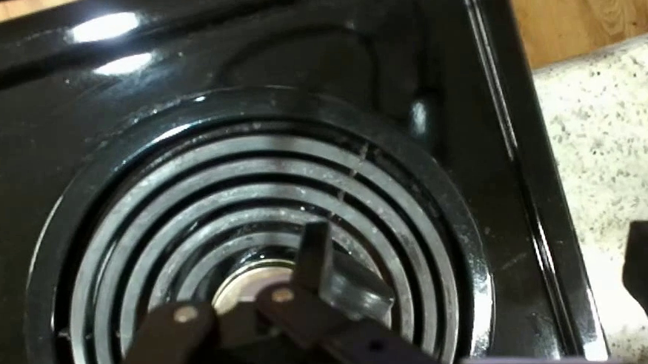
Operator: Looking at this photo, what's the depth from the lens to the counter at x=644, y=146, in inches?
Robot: 13.1in
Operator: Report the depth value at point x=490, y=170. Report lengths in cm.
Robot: 27.5cm
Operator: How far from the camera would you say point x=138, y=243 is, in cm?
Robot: 27.0cm
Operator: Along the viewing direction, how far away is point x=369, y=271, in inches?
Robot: 10.5in
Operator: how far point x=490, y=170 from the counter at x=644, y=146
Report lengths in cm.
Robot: 13.5cm
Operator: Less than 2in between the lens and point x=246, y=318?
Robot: Nope
